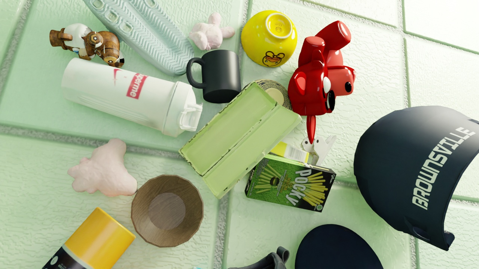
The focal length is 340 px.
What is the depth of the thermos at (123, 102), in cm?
57.5
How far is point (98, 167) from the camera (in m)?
0.52
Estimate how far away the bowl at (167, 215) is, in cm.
56.8
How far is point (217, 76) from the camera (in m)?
0.59
